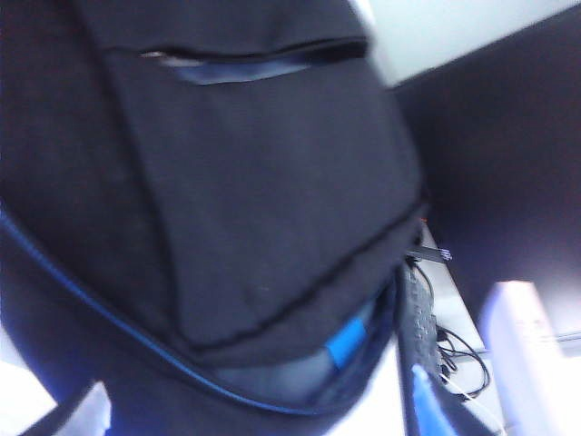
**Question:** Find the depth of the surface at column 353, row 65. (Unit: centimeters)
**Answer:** 28.4 centimeters

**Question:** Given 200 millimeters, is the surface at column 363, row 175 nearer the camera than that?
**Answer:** no

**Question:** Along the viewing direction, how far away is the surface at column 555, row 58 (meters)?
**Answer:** 0.405 meters

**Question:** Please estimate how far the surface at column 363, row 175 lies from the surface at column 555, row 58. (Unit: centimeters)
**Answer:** 27.5 centimeters

